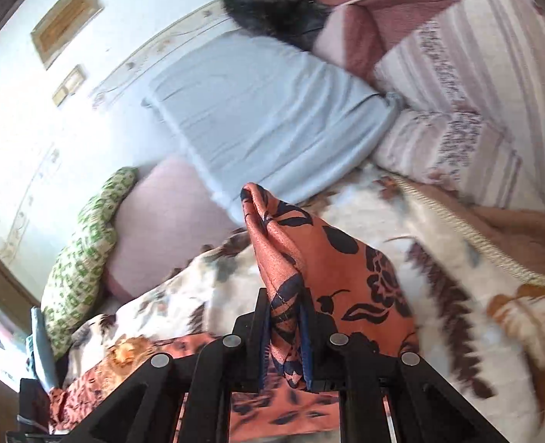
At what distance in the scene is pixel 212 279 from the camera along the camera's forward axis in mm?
378

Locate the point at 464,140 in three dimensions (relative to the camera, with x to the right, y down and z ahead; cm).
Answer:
(26.2, -11.7, 23.2)

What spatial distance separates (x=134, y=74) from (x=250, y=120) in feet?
1.718

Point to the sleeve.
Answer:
(316, 270)

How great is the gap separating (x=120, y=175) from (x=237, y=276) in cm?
54.4

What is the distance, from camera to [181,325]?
369 mm

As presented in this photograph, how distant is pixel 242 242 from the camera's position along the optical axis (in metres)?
0.434

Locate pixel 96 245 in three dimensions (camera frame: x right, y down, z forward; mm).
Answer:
(-434, 53, 460)

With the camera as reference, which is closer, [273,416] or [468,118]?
[273,416]

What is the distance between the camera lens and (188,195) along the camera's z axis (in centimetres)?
50.5

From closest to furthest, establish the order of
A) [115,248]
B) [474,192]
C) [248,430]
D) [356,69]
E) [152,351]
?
[248,430] → [474,192] → [152,351] → [356,69] → [115,248]

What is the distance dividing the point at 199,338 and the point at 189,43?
75.1 centimetres

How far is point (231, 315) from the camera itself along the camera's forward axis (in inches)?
12.94

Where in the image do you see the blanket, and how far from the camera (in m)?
(470, 316), 0.154 m

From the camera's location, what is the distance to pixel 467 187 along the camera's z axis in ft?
0.738

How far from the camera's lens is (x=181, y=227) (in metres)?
0.513

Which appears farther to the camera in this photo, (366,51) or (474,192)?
(366,51)

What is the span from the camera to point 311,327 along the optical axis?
79 mm

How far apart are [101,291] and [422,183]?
84.2cm
